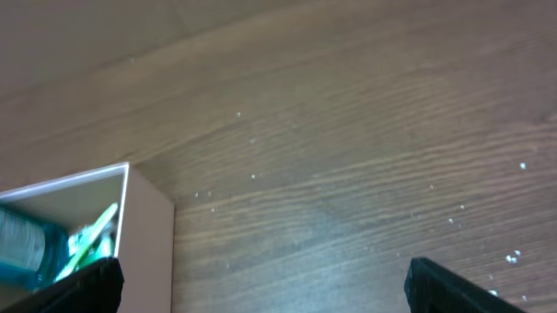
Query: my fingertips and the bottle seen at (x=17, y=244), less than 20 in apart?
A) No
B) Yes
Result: B
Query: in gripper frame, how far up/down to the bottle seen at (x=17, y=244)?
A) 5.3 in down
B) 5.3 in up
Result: A
